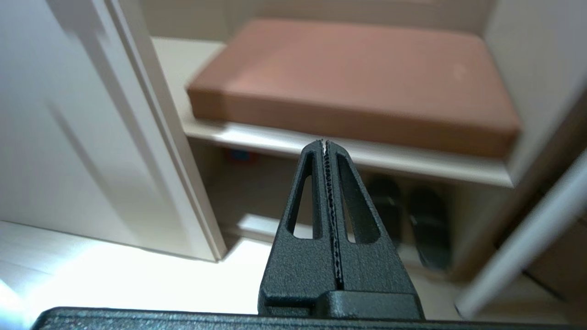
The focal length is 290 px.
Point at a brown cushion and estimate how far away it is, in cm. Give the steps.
Position in the image: (372, 83)
Edge pixels: (212, 60), (509, 99)
Apparent span = √((509 − 212)² + (99 − 60)²) = 300 px
Actual span ≈ 66.1 cm
Distance from the camera = focal length × actual span ÷ apparent span = 290 × 66.1 ÷ 300 = 63.9 cm
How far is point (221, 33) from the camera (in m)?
1.023
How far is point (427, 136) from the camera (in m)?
0.581
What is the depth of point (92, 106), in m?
0.544
